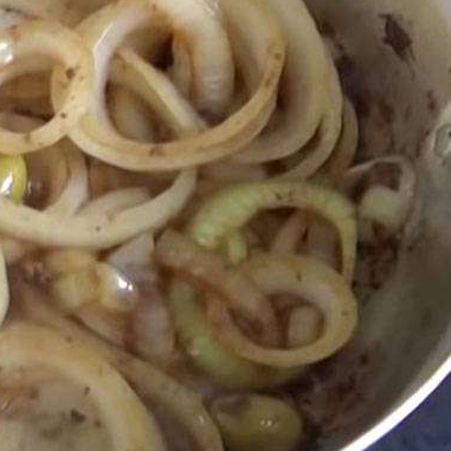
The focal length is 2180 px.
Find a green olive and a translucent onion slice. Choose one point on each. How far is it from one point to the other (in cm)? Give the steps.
Green olive: at (257, 426), depth ≈ 52.1 cm
Translucent onion slice: at (104, 392), depth ≈ 52.2 cm
Offset in the image plane ≈ 3.7 cm
Depth offset = 52.2 − 52.1 = 0.1 cm
Distance = √(offset in the image plane² + depth offset²) = √(3.7² + 0.1²) = 3.7 cm
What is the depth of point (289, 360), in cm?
52.7
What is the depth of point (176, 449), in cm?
52.8
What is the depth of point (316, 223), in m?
0.56
